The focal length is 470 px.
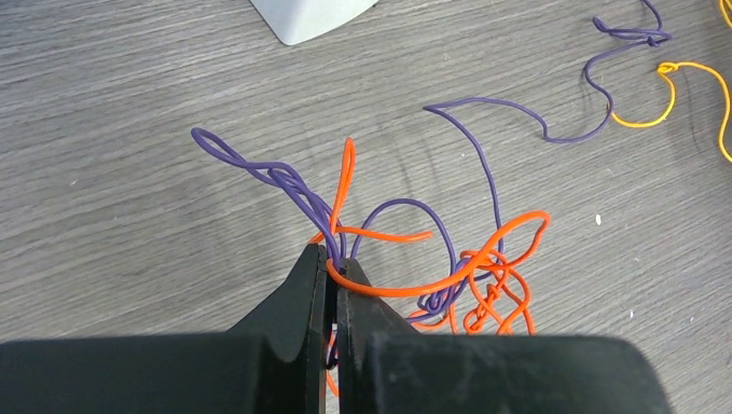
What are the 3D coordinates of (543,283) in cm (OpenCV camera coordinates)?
(9.9, 4.2, 26.5)

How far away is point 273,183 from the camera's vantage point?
205mm

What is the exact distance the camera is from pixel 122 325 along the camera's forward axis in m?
0.19

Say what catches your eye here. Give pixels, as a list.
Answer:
- orange cable [378, 289]
- purple cable [276, 174]

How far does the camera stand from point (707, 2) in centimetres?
31.3

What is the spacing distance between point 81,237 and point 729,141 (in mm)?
385

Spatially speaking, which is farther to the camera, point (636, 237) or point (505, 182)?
point (636, 237)

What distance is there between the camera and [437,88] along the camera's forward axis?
24.5 centimetres

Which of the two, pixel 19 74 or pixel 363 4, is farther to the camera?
pixel 363 4

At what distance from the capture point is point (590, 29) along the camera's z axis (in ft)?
0.92

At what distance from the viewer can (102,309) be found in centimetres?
19.0

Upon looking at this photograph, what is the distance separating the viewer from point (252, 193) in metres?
0.21

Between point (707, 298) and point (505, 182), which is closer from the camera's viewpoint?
point (505, 182)

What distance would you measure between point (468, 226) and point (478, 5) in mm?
120

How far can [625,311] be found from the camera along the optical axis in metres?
0.28

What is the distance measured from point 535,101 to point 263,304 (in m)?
0.22

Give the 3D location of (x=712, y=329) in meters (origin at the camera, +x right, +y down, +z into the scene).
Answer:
(0.222, 0.079, 0.308)

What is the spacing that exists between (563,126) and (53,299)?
0.27 m
